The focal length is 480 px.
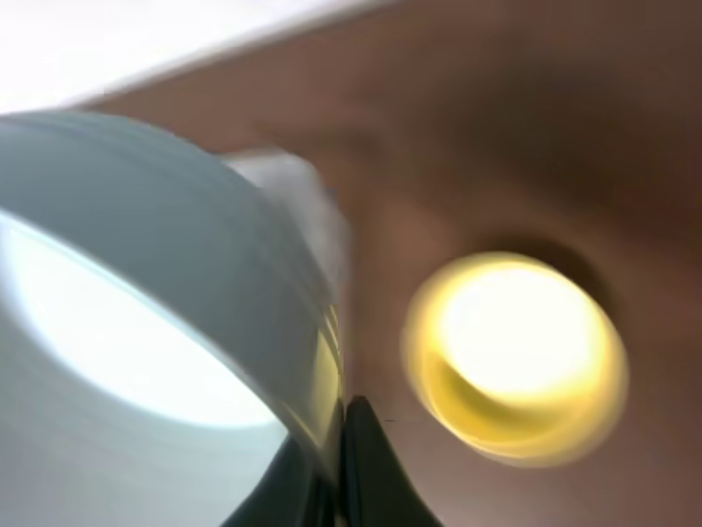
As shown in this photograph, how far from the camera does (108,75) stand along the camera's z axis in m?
0.531

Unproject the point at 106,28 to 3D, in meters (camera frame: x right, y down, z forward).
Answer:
(-0.246, -0.236, 0.463)

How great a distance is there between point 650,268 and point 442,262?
140 mm

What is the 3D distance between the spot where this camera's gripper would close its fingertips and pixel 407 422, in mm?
278

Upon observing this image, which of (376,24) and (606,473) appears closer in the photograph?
(606,473)

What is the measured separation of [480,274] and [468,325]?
3.9cm

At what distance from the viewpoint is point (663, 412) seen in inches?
11.86

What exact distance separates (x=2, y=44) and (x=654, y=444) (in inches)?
26.53

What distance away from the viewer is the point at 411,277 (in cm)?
38.4

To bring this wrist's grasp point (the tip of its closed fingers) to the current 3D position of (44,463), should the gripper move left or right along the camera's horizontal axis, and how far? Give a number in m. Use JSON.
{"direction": "left", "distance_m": 0.091}

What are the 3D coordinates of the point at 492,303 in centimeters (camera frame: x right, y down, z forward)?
(10.3, 2.9, 35.2)

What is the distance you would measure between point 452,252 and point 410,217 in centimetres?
4.7

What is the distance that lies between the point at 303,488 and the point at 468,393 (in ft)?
0.984

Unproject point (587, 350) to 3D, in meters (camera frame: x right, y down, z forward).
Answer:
(0.159, 0.059, 0.324)

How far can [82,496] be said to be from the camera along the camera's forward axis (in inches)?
5.58

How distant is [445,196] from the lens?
0.391m

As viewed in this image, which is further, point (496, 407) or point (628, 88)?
point (628, 88)

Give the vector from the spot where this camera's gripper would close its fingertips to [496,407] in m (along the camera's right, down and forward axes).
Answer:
(0.105, 0.066, 0.240)

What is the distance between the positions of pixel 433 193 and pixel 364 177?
2.56 inches

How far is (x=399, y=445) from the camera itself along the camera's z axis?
35.3cm

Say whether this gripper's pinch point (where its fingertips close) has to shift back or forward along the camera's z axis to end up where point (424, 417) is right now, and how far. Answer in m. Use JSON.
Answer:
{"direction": "forward", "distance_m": 0.257}

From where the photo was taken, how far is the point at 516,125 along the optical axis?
1.262 feet

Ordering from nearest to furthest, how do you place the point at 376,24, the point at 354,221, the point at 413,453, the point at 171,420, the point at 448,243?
the point at 171,420 < the point at 413,453 < the point at 448,243 < the point at 354,221 < the point at 376,24

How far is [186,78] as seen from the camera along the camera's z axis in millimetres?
543

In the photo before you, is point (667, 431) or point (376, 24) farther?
point (376, 24)

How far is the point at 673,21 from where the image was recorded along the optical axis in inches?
14.21

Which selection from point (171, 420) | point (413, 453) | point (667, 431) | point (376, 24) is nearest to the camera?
point (171, 420)
